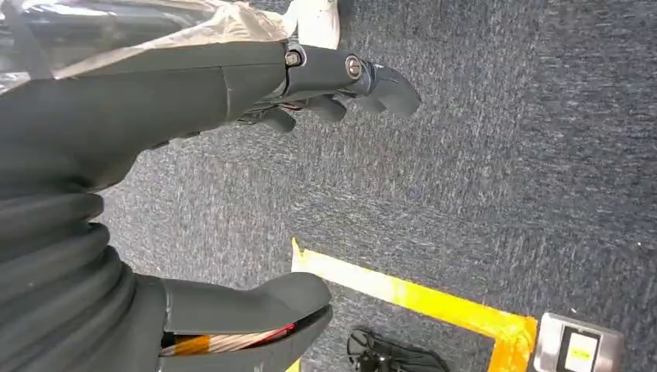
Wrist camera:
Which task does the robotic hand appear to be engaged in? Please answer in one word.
Reaching
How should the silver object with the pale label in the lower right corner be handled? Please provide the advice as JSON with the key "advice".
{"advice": "Grip it gently by its outer edges and avoid scraping the label."}
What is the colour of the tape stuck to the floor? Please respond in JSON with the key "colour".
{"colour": "yellow"}
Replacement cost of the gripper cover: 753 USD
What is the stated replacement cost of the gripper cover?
The stated replacement cost is 753 USD.
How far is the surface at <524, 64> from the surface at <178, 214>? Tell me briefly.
Estimated: 109.3 cm.
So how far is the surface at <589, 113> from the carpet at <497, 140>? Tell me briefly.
Estimated: 15.2 cm.
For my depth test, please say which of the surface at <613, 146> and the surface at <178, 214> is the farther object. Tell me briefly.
It would be the surface at <178, 214>.
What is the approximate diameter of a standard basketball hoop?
A standard basketball hoop is approximately 46 centimetres (18 inches) in diameter.
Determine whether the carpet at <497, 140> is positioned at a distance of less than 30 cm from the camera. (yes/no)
no
